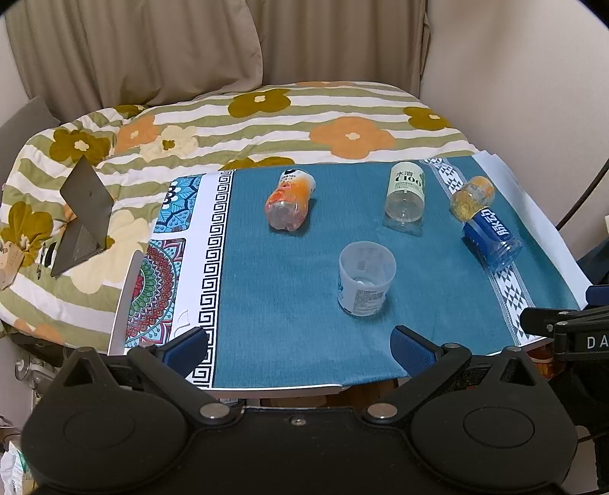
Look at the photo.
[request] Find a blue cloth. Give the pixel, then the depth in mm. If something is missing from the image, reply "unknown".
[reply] (273,305), 359 mm
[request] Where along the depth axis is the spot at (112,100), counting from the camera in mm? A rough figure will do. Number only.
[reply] 1127
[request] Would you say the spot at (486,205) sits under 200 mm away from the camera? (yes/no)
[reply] no
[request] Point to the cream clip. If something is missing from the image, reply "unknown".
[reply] unknown
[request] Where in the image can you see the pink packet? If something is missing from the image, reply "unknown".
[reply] unknown
